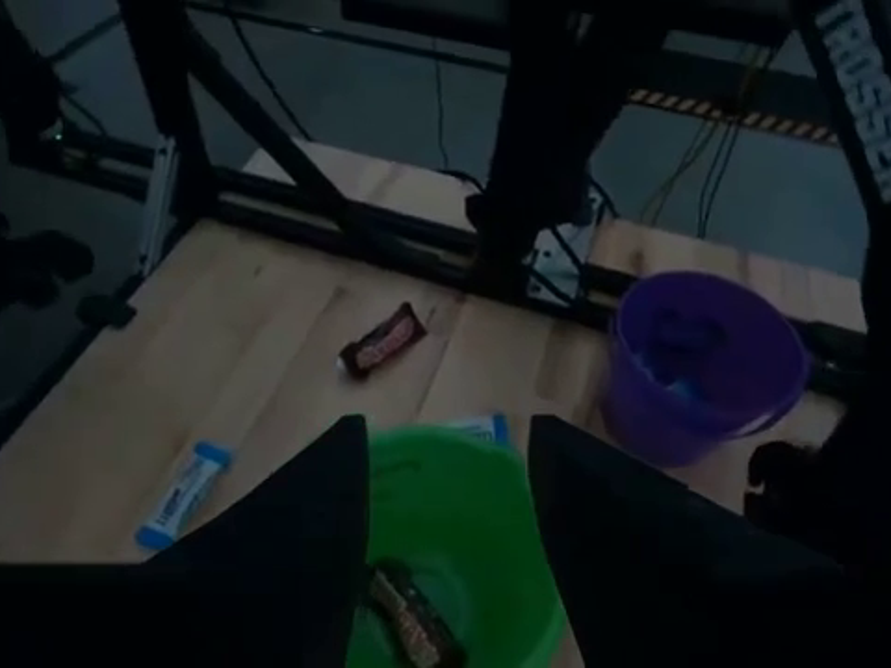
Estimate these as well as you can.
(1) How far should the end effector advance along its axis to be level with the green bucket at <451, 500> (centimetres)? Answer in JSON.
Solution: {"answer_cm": 26.6}
